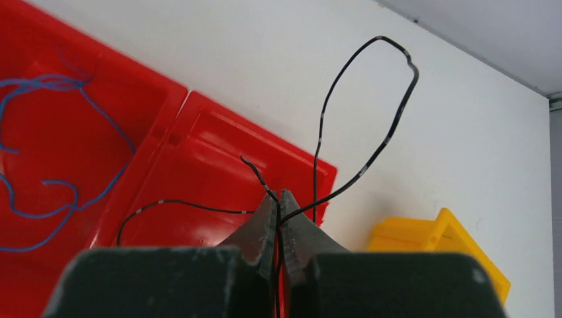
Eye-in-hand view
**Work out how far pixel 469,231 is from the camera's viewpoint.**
Its depth is about 382 millimetres.

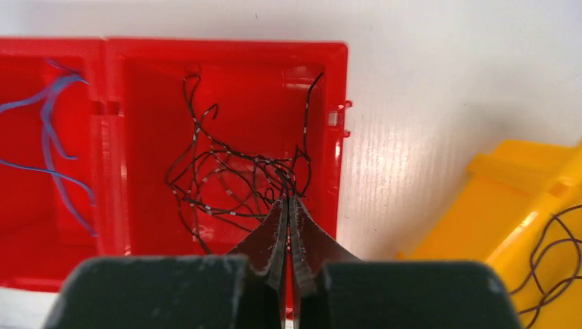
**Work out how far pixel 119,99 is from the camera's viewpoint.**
Its depth is about 147 millimetres.

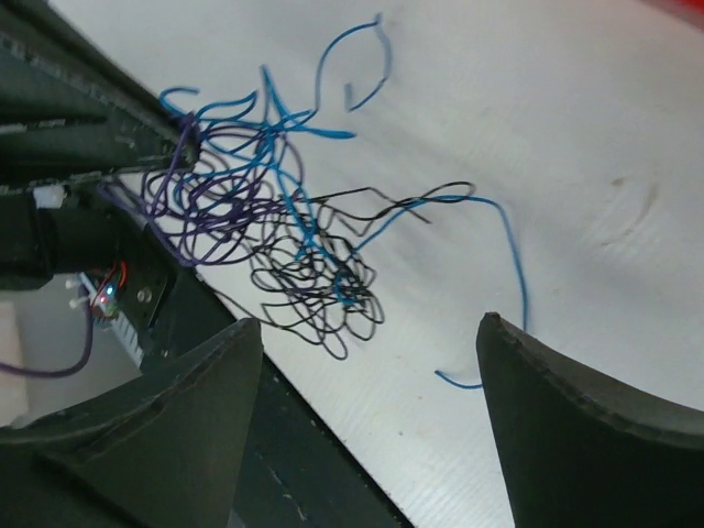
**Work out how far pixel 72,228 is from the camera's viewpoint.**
Its depth is about 434 millimetres.

